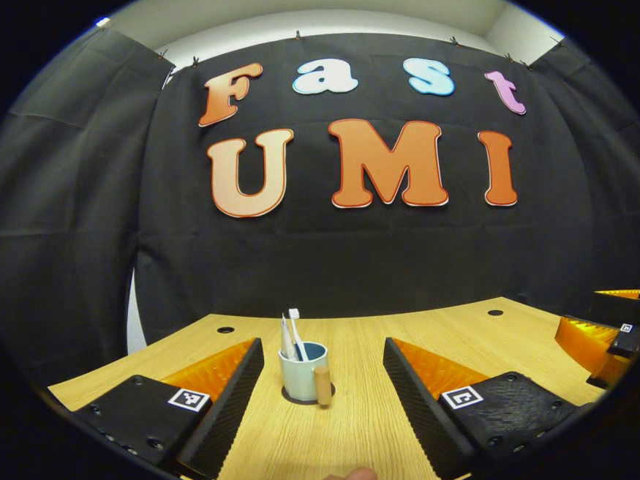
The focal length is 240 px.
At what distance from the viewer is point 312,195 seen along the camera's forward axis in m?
0.697

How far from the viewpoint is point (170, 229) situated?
695mm

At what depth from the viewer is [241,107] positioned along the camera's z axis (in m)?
0.705

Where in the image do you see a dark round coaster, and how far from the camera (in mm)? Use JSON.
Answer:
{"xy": [290, 396], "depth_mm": 321}

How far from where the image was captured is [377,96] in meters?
0.653

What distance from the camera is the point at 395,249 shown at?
2.236 ft

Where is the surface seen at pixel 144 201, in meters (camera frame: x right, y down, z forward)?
(-0.617, -0.152, 0.644)

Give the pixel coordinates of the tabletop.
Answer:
[358,424]

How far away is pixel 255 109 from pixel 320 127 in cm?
26.2

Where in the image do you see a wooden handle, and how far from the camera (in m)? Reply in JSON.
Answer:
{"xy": [322, 385], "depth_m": 0.276}

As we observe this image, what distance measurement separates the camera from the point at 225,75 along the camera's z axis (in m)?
0.712

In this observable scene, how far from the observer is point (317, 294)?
0.723 metres

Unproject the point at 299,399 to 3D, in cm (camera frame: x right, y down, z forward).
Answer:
(-3.5, 31.0, 31.1)

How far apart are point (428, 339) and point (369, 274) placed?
0.961 feet

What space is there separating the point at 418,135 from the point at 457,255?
46.4 cm

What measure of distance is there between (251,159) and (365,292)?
1.992 feet

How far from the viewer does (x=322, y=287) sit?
72.0cm

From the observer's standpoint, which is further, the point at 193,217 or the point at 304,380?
the point at 193,217

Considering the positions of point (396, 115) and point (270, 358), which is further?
point (396, 115)
